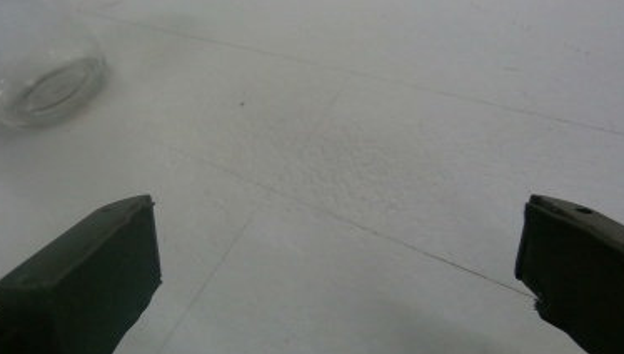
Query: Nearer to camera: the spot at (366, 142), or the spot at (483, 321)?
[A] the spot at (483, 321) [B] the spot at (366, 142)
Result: A
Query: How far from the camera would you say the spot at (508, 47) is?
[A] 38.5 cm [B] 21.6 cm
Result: B
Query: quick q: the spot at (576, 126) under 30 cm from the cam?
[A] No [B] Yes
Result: B
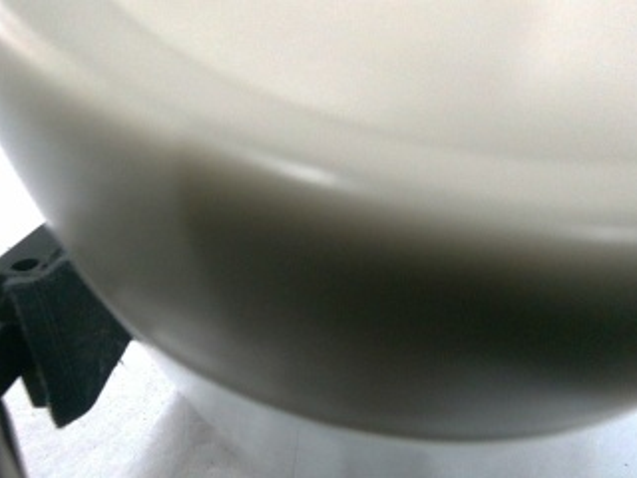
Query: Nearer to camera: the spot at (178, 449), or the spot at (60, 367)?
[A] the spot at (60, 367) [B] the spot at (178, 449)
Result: A
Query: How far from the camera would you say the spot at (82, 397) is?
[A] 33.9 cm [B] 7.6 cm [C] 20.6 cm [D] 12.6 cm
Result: B
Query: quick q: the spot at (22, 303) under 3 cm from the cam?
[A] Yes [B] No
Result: B
